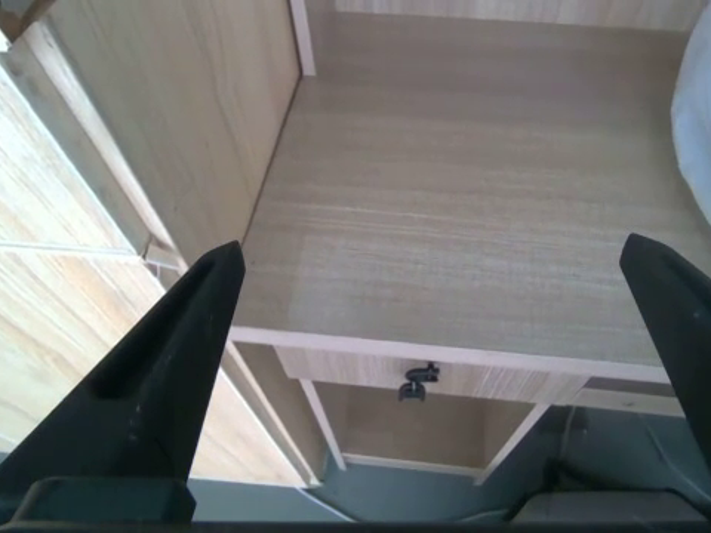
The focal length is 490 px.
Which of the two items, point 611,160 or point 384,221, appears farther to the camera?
point 611,160

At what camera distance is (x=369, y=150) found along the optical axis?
0.49 meters

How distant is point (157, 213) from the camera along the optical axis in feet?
0.95

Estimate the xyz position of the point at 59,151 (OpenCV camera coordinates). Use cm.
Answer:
(-13.2, -5.1, 22.8)

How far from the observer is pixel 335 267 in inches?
16.29

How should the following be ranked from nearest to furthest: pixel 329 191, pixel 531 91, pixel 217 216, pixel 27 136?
pixel 27 136
pixel 217 216
pixel 329 191
pixel 531 91

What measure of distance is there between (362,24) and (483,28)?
153 millimetres

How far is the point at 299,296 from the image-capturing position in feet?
1.31

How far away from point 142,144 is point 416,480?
34.70 inches

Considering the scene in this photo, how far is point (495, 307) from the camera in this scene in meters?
0.39

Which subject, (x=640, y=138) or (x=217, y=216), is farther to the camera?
(x=640, y=138)

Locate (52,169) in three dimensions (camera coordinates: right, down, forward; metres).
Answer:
(-0.141, -0.045, 0.238)

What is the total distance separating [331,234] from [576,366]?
0.23 metres

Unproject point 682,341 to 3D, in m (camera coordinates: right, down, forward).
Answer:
(0.069, 0.016, 0.100)

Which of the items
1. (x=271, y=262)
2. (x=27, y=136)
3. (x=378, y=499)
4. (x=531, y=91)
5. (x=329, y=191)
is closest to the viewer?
(x=27, y=136)

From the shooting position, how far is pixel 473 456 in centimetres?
88.0

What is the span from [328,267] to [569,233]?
0.705 feet

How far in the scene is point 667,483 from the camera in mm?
962

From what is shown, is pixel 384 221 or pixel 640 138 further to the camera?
pixel 640 138

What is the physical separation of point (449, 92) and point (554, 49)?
161 mm

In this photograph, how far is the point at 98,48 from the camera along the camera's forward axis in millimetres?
229

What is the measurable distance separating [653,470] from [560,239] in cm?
79.8

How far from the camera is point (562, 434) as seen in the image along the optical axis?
3.271ft
